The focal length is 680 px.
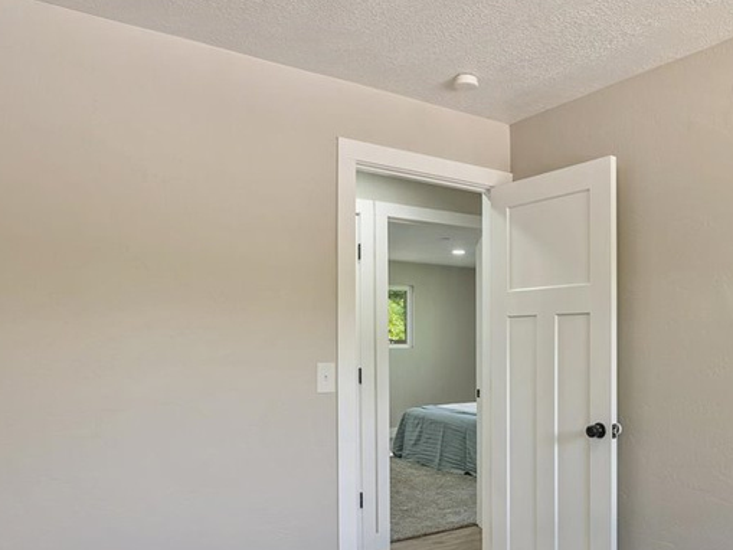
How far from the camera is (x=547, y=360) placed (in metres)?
2.85

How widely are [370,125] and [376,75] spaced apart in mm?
221

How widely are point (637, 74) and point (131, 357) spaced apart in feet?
7.11

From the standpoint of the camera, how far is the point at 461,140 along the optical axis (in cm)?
325

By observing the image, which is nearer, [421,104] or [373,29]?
[373,29]

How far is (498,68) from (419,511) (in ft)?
10.8

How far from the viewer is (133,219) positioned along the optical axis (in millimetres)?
2586

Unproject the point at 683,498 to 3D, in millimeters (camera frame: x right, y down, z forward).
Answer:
(1185, 837, 2315)

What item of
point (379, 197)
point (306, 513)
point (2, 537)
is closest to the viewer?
point (2, 537)

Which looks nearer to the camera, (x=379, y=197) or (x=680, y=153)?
(x=680, y=153)

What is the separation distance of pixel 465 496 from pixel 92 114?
3.85 metres

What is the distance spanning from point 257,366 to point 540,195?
139cm

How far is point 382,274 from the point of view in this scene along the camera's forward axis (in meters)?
4.26

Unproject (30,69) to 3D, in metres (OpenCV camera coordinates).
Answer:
(-1.02, -0.63, 2.50)

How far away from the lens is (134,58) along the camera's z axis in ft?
8.66

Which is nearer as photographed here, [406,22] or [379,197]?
[406,22]

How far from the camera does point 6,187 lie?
7.98 feet

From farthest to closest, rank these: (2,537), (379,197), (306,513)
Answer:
(379,197)
(306,513)
(2,537)

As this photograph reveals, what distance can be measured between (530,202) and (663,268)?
0.74 metres

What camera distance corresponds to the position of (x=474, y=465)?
5802 millimetres

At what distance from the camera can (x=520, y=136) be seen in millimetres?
3315

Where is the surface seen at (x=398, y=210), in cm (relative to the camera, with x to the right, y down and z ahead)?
(23, -38, 425)

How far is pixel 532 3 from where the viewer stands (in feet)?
7.19
